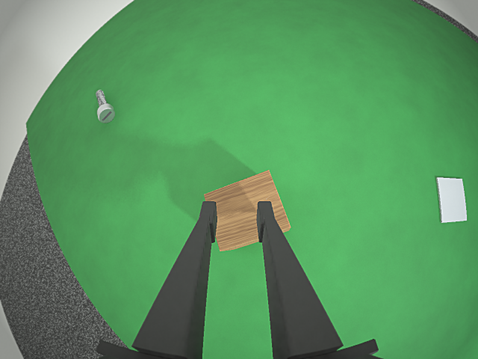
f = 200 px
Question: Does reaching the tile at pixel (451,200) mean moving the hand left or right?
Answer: right

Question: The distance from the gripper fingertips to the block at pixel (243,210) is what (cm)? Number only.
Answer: 1.6

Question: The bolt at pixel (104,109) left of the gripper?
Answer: Yes.

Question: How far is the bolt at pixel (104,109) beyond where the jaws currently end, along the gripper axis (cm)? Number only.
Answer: 17.8

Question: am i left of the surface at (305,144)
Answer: Yes.

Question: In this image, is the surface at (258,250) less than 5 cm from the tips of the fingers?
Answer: No.

